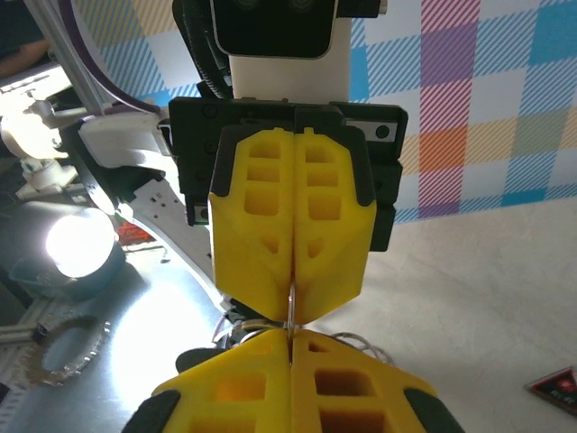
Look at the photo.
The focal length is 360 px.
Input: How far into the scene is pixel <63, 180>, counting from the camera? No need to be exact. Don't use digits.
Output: One thousand one hundred eighty-two millimetres
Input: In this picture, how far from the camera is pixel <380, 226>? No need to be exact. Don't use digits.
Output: One hundred sixty-six millimetres
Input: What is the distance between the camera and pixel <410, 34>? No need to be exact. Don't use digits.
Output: Five hundred sixty-one millimetres
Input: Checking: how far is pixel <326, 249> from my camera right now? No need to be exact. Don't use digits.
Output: Ninety-one millimetres
